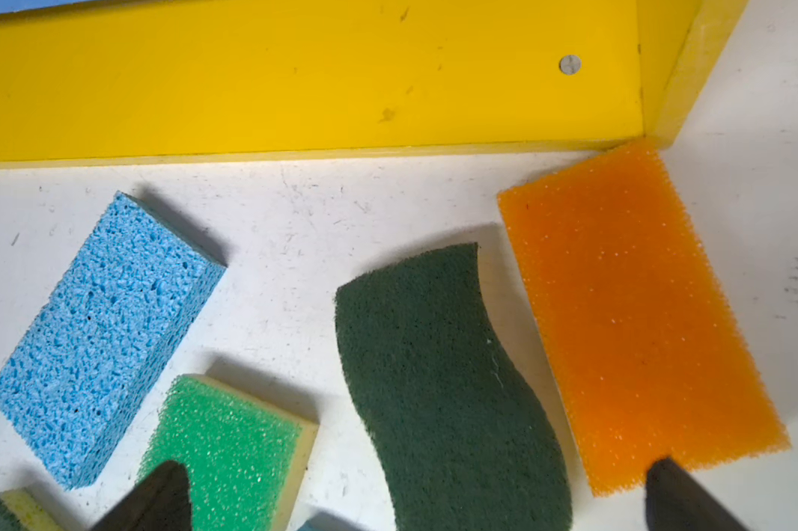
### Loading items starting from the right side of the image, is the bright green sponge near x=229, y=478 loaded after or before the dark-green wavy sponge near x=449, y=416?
after

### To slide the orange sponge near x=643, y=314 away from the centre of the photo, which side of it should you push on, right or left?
left

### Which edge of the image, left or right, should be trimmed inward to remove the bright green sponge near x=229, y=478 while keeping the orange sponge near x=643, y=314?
left

